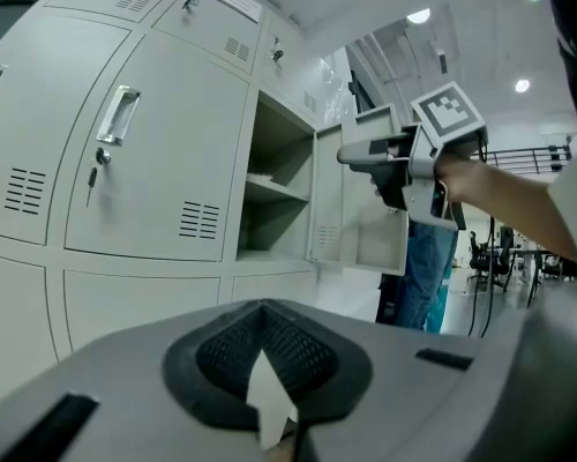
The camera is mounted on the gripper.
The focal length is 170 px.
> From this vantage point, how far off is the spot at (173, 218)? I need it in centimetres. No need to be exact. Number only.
24
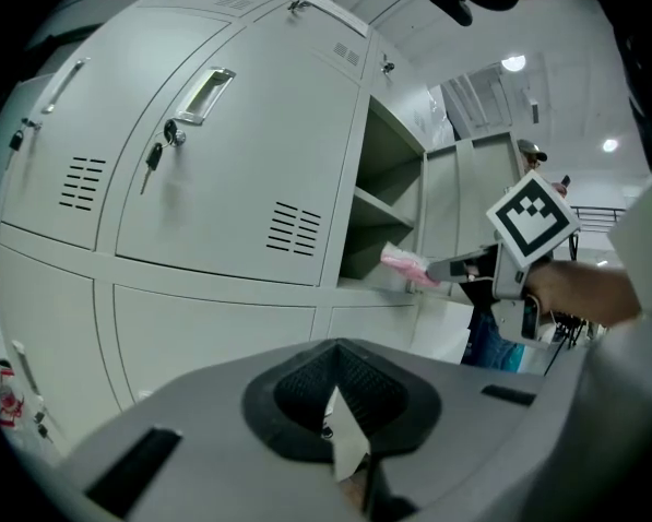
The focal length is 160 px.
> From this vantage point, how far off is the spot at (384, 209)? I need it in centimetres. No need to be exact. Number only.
38
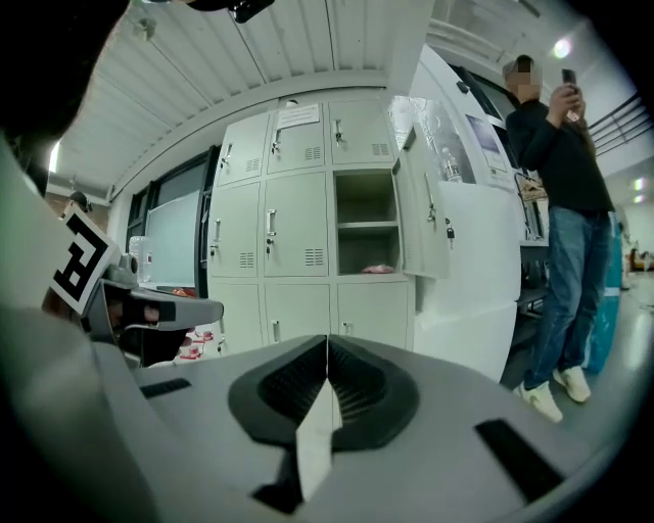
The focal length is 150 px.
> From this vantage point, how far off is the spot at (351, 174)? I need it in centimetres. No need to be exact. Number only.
59
